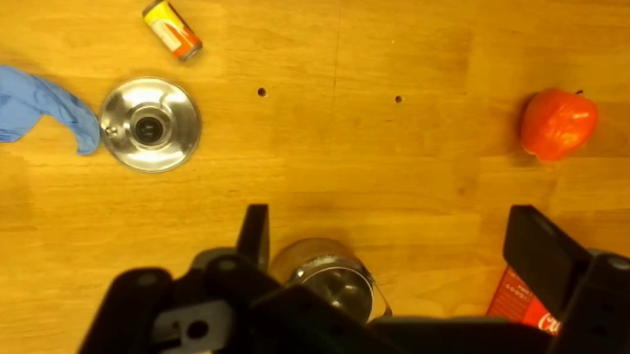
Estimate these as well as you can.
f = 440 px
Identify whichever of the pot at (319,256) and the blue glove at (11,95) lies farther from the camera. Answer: pot
